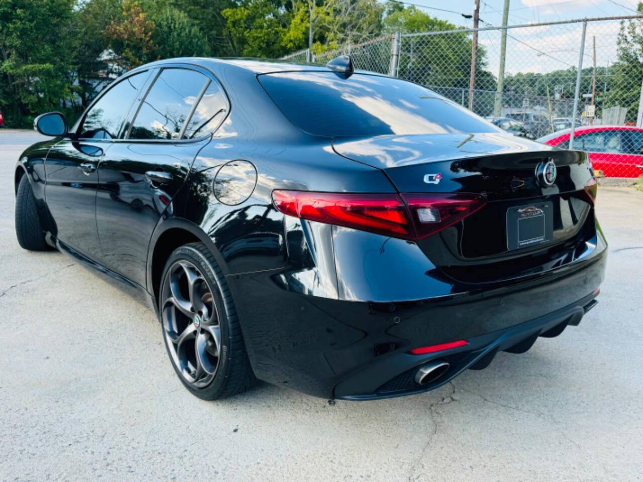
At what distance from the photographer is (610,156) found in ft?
34.2

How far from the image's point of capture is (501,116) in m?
16.6

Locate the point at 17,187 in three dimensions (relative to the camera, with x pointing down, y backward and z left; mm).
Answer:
(-459, -4902, 2609)

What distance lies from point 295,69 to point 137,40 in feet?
131

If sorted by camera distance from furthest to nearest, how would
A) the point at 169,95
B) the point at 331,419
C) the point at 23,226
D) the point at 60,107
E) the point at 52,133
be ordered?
the point at 60,107, the point at 23,226, the point at 52,133, the point at 169,95, the point at 331,419

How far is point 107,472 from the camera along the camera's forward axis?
82.0 inches

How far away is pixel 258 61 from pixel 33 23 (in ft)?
103

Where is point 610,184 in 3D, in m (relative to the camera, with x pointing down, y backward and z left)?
(-1.04, -10.48, -5.29)

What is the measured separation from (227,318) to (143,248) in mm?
834

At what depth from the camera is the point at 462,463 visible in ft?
7.07

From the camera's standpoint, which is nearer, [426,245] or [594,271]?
[426,245]

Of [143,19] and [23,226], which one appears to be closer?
[23,226]

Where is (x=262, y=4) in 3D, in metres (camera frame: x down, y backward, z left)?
(-20.63, -49.78, 5.14)

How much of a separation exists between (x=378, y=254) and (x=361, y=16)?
37.9 meters

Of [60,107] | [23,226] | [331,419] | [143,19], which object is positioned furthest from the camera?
[143,19]

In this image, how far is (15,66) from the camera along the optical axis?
2905 centimetres

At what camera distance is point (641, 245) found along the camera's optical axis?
5.73 meters

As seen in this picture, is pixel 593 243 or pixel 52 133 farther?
pixel 52 133

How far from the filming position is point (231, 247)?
7.34 ft

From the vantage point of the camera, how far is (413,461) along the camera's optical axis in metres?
2.17

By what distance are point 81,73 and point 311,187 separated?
3896cm

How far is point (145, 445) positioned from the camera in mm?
2250

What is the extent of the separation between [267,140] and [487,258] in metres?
0.99
